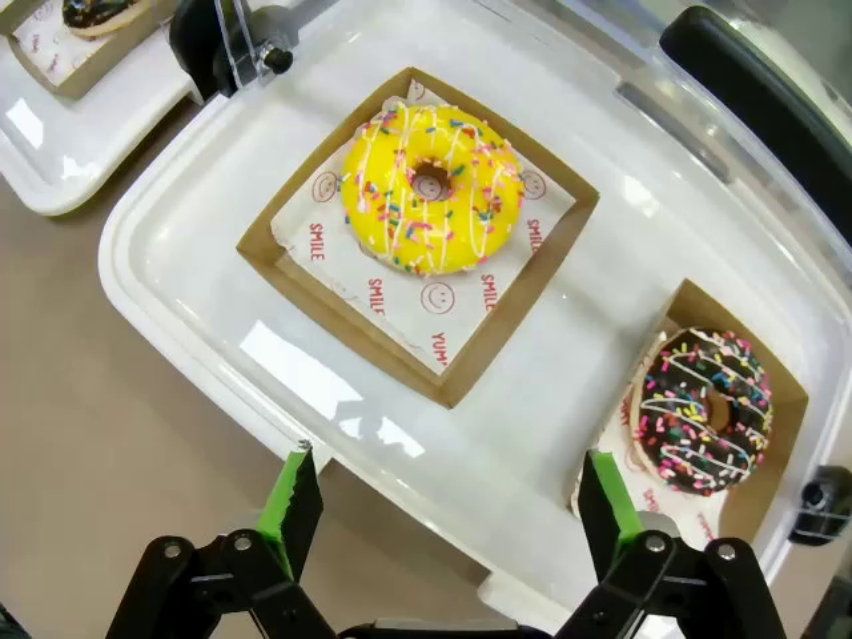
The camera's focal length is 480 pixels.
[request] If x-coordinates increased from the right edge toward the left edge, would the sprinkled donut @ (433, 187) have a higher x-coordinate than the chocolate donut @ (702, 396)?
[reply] yes
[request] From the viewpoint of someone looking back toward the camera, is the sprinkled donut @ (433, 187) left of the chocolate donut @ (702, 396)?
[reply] no
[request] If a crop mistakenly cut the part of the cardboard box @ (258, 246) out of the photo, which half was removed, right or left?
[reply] left
